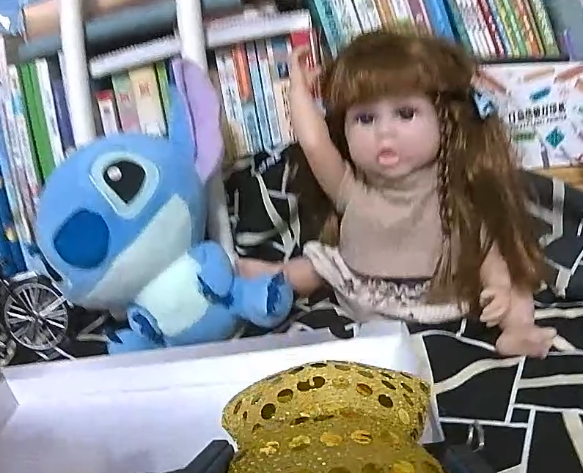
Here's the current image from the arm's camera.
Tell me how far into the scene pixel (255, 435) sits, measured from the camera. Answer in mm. 133 millimeters
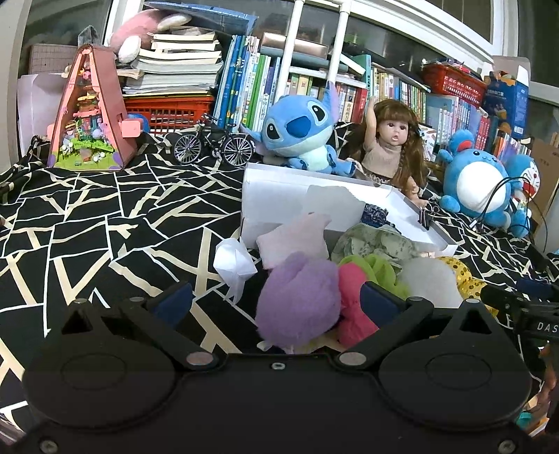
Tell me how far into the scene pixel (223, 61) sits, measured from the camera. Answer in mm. 509 millimeters
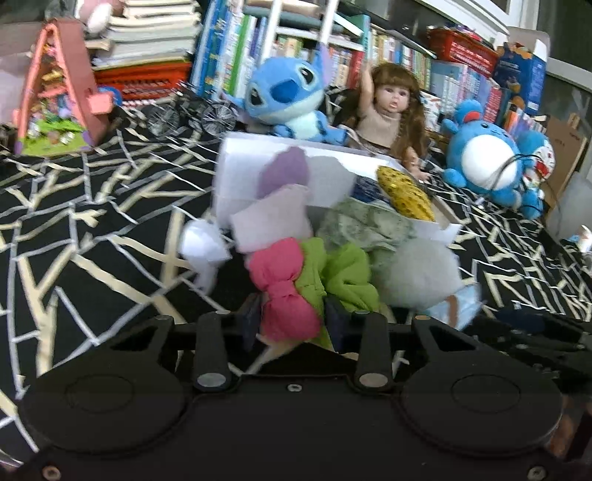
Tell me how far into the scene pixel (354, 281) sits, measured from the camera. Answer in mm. 166 millimeters
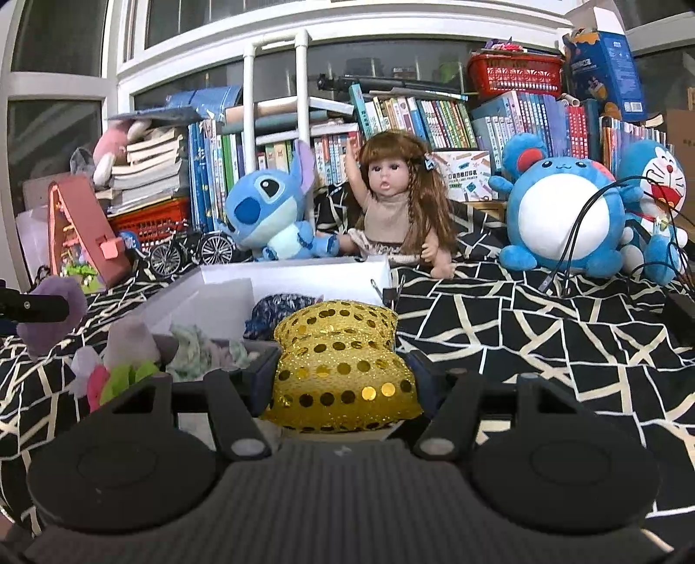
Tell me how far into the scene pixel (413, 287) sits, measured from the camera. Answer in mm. 424 millimeters
